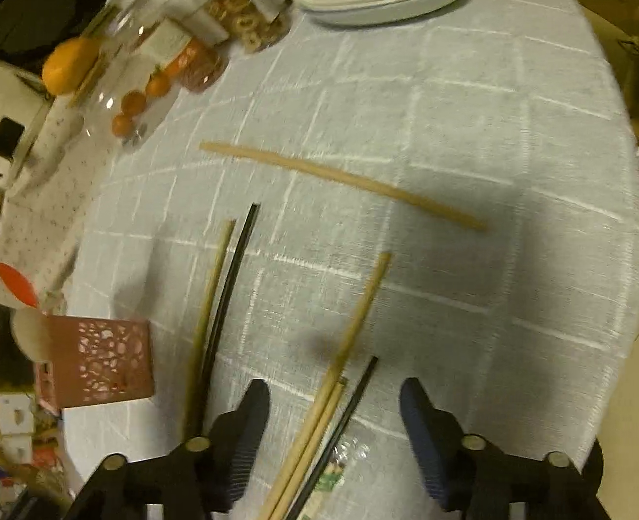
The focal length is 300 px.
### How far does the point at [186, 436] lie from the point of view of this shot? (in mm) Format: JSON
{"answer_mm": 190}

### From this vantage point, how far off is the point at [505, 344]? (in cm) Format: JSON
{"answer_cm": 12.1}

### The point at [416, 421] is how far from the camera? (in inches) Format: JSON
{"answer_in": 3.3}

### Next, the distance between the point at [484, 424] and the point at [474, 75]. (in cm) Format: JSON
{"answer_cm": 21.2}

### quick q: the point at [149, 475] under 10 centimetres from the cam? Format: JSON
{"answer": true}

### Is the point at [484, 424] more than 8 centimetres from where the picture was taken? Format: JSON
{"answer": true}

